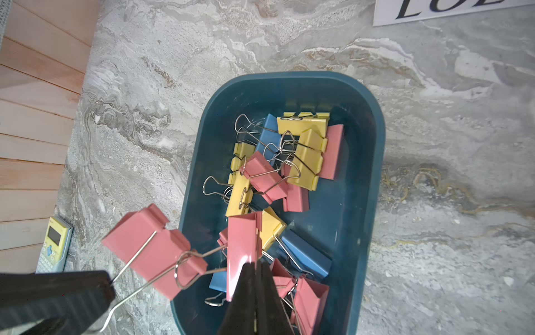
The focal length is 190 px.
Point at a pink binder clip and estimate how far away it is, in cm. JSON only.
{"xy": [335, 130], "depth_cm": 18.4}
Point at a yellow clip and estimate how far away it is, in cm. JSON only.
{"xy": [240, 199], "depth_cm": 20.6}
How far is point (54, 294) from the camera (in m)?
0.075
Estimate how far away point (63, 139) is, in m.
0.452
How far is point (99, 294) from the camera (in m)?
0.084
